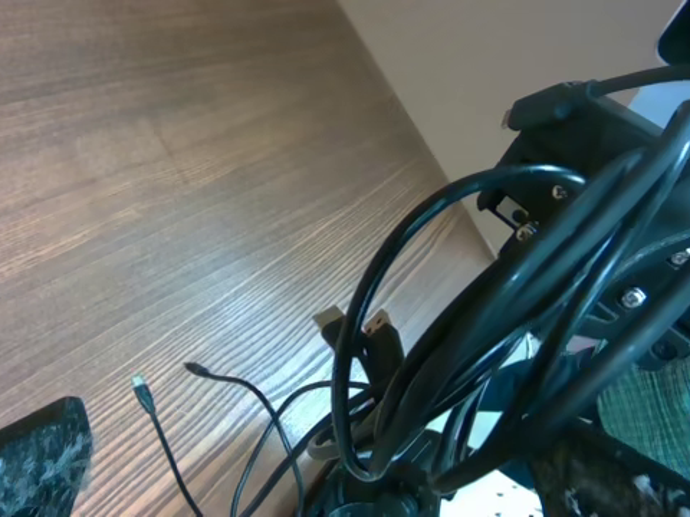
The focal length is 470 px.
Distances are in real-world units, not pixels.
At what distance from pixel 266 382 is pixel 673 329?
0.413 meters

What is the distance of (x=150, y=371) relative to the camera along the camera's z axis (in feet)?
1.433

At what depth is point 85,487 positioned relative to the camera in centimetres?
37.5

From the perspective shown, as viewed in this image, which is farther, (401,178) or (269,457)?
(401,178)

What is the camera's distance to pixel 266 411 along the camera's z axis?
504mm

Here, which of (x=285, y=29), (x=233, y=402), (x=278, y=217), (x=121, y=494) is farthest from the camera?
(x=285, y=29)

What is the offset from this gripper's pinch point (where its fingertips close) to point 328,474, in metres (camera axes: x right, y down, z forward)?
(-0.012, 0.206, 0.420)

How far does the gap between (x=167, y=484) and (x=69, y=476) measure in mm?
389

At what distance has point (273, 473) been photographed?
0.488 m

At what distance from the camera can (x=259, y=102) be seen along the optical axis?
0.635 m

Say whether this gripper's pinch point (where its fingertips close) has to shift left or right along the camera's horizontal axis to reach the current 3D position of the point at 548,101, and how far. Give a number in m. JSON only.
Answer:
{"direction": "right", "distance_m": 0.079}

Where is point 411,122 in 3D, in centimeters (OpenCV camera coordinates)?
(12.0, -24.8, 85.9)

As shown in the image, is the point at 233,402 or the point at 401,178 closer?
the point at 233,402

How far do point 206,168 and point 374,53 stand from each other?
457mm

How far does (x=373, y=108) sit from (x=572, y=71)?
0.302m

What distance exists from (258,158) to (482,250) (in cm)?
47.6

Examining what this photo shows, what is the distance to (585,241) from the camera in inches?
3.96

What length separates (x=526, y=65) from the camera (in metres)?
0.723

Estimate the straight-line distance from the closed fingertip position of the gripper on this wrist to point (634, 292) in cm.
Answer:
12.6

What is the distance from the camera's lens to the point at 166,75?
55.0 centimetres

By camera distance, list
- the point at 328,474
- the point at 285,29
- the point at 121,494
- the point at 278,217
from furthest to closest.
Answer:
the point at 285,29, the point at 278,217, the point at 328,474, the point at 121,494

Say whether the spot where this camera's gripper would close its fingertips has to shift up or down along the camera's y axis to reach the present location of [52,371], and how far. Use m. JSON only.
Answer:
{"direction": "down", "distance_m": 0.063}

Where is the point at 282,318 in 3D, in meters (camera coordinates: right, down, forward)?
(-0.075, 0.071, 0.553)

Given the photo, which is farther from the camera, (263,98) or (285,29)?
(285,29)

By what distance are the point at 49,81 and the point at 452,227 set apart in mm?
636

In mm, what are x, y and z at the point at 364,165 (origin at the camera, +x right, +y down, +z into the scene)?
(29, -146, 737)

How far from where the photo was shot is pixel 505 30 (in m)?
0.718
